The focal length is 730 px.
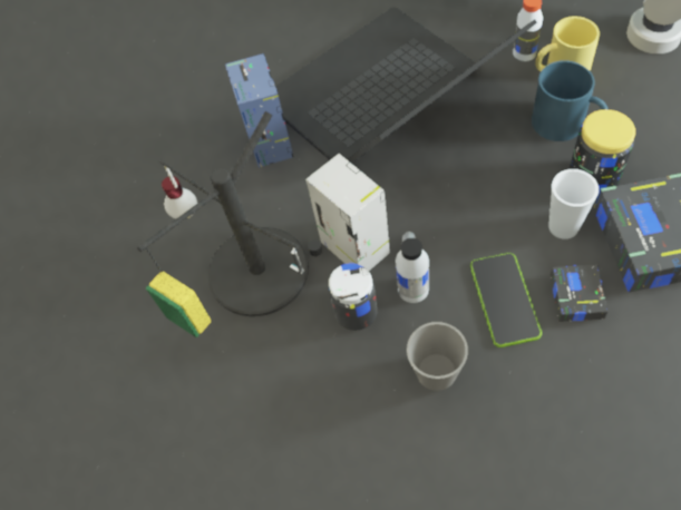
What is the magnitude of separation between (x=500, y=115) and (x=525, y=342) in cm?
43.8

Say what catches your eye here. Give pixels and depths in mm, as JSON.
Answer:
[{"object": "mug", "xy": [563, 113], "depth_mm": 1166}, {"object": "laptop", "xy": [373, 84], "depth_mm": 1319}, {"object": "jar", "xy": [603, 147], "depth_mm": 1054}, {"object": "sponge", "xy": [178, 304], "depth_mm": 912}]

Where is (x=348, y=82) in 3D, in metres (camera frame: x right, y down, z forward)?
(0.014, -0.315, 1.328)

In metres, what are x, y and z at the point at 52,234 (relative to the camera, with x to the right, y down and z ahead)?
(-0.473, -0.034, 1.234)

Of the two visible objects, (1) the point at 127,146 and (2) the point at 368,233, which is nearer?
(2) the point at 368,233

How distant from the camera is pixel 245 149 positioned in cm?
96.0

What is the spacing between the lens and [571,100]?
1.140m

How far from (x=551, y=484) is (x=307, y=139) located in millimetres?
693

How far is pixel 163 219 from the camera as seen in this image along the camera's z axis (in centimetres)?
122.6

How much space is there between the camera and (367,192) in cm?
100.4

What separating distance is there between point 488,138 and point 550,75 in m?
0.147

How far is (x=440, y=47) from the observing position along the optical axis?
4.435 feet

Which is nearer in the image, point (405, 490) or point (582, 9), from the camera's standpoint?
point (405, 490)

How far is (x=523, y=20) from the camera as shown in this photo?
1259 mm

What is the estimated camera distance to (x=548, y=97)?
1154 mm

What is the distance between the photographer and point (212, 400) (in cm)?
105.4

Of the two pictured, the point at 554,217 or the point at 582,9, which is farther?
the point at 582,9

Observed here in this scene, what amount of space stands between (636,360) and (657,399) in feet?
0.200
